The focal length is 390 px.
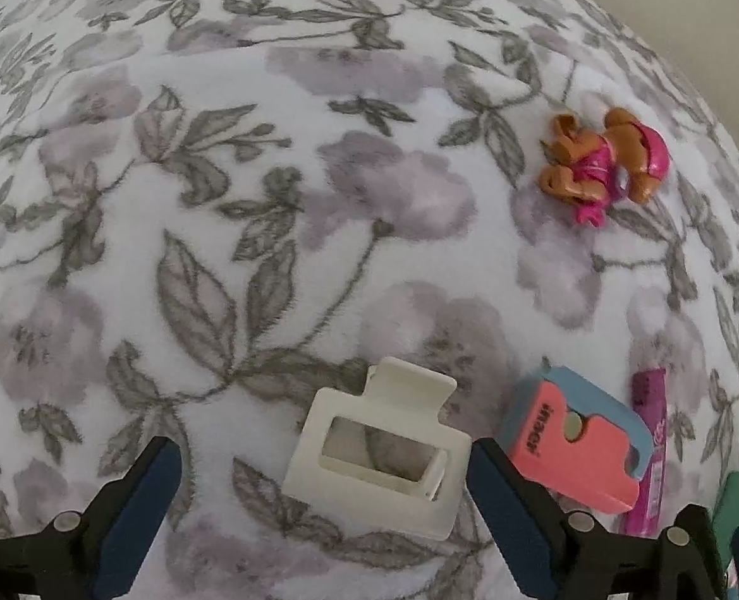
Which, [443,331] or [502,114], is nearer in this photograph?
[443,331]

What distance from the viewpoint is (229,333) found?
0.431 ft

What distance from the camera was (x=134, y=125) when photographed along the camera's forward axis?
0.15 metres

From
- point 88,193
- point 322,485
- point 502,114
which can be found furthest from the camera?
point 502,114

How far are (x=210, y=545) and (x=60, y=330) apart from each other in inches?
4.17

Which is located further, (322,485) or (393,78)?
(393,78)

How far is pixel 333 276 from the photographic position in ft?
0.46

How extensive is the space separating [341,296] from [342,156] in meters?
0.06

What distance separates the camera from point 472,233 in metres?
0.15

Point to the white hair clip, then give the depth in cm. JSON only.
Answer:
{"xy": [376, 449], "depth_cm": 12.8}

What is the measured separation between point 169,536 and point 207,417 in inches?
1.99

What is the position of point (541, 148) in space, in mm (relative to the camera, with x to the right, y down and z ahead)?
(87, -76, 171)

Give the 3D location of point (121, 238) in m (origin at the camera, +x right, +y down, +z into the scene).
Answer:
(-0.100, -0.028, 0.134)

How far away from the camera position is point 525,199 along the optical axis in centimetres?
16.1

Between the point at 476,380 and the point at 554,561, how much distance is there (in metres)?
0.08

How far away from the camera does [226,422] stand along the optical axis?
12.4 centimetres

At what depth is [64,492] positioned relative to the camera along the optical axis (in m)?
0.11

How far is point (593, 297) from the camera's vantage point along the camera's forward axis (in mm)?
154
